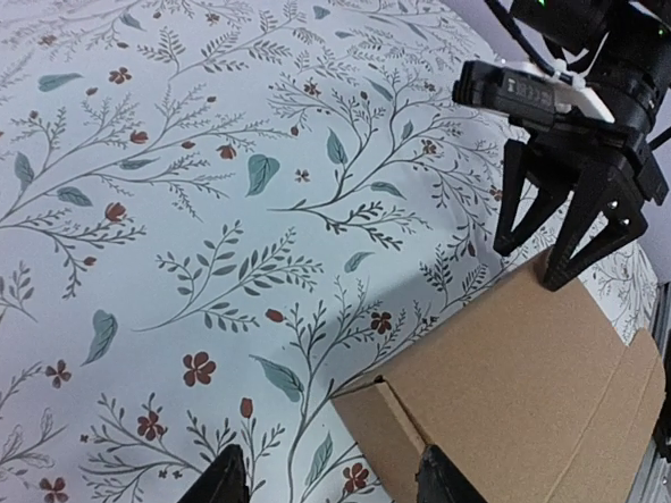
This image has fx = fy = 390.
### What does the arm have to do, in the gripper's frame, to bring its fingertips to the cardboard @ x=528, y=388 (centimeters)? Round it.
right by 10, down by 4 and forward by 7

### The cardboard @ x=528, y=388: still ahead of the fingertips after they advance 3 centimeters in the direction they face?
Yes

